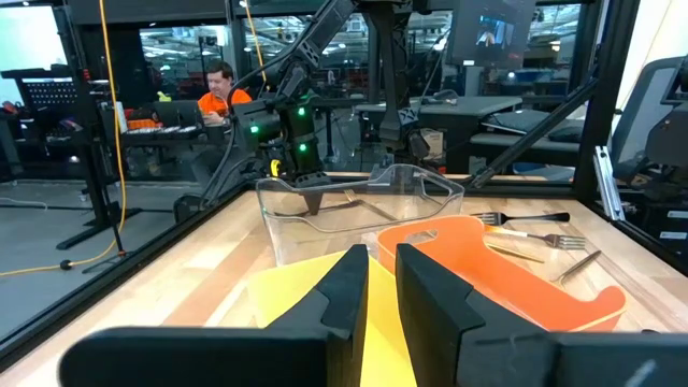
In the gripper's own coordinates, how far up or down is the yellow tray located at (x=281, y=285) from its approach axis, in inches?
It's 6.0 inches down.
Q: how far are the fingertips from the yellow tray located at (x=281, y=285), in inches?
My estimate: 10.6 inches.
